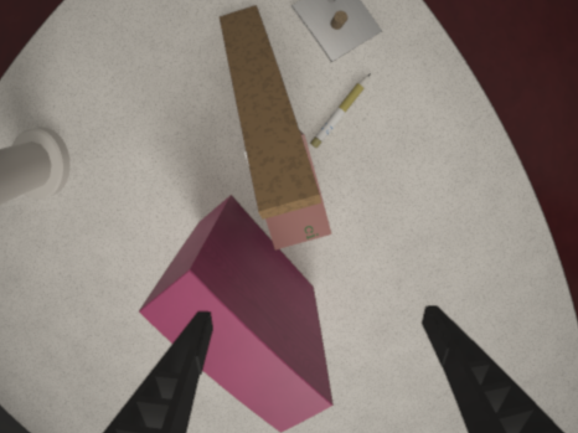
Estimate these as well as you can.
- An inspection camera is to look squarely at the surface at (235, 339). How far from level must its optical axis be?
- approx. 90°
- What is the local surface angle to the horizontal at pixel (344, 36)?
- approx. 1°
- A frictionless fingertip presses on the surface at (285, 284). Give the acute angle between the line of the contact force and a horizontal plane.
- approx. 0°
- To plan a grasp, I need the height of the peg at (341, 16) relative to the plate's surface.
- approx. 3.0 centimetres
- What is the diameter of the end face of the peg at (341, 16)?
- approx. 1.3 centimetres
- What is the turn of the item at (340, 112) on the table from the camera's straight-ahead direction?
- approx. 42°
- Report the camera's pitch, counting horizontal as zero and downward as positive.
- approx. 73°
